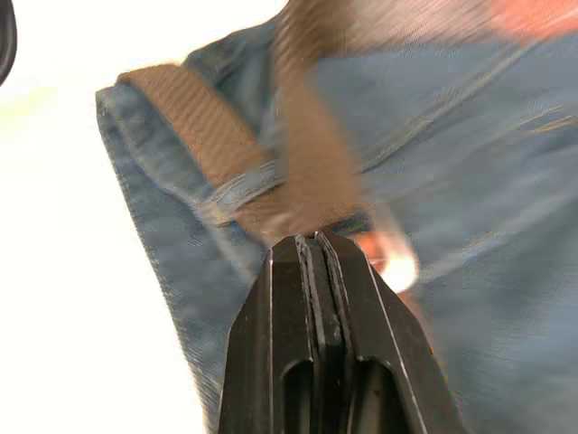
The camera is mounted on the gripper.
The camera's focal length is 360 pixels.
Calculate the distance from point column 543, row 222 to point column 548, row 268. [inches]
0.8 inches
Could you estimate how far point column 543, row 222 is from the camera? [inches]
5.4 inches
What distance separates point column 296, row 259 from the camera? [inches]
2.9 inches
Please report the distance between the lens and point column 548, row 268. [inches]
5.0 inches
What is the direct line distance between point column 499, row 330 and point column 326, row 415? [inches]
3.4 inches
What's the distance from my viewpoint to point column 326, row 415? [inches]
2.4 inches
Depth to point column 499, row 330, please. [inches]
4.7 inches
